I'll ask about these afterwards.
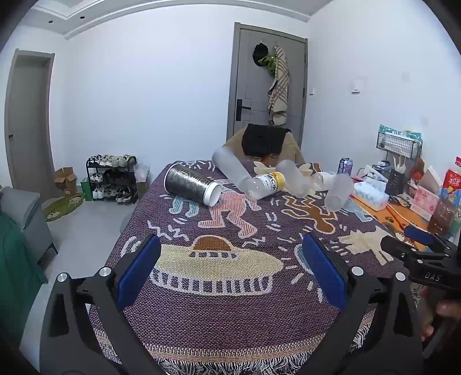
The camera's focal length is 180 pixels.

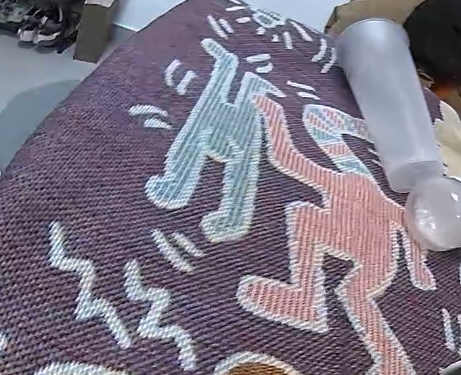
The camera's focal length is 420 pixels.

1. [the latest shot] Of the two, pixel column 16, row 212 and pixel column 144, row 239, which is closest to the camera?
pixel column 16, row 212
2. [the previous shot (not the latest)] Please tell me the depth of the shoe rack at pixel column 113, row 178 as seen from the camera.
5.5 feet
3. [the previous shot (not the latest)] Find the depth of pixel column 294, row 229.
1.2 feet
